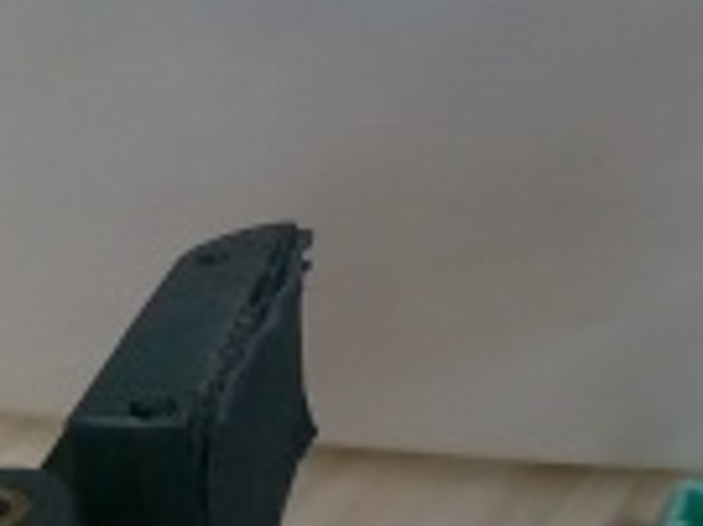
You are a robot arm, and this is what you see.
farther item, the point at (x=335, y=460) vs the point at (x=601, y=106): point at (x=335, y=460)
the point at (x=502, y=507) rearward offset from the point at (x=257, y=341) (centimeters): 11
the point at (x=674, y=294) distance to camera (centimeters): 14
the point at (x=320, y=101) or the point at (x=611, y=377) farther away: point at (x=611, y=377)
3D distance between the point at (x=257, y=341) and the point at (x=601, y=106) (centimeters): 5
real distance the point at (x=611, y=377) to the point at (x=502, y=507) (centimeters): 4
